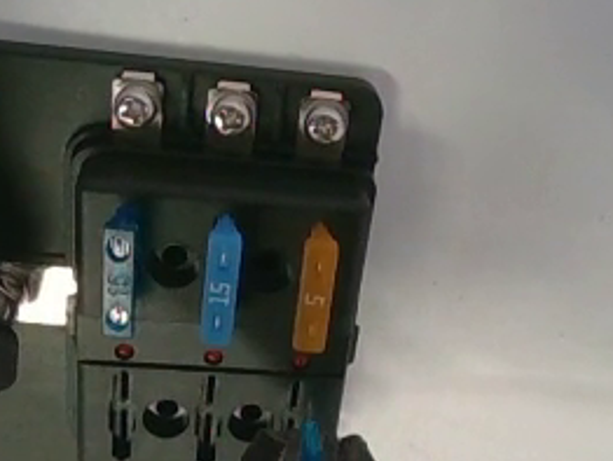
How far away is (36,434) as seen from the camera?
180 millimetres

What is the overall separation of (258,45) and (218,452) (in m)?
0.07

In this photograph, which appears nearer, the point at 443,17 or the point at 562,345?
the point at 443,17

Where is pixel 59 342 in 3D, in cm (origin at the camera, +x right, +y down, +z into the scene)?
(-4.6, 2.1, 17.2)

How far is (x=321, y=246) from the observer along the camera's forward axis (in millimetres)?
145

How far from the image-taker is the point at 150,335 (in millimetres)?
154

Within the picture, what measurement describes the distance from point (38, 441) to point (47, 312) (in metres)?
0.03

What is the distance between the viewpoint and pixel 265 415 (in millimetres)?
163

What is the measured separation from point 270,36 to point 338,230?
3.5cm

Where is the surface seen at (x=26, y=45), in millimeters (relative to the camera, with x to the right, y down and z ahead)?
(-45, -30, 154)

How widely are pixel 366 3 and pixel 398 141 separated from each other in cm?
2.5

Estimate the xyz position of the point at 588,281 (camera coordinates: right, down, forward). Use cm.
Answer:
(5.6, 1.0, 18.1)

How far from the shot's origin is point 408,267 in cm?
17.7

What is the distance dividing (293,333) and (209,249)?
0.072 feet

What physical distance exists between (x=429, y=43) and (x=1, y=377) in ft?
0.30

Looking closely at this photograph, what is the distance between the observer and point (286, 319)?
15.3 cm

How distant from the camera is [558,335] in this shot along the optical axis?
0.610 ft

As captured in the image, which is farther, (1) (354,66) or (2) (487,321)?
(2) (487,321)

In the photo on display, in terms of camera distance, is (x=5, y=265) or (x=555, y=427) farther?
(x=555, y=427)

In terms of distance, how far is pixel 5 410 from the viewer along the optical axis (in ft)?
0.58

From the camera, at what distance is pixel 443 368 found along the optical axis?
187mm
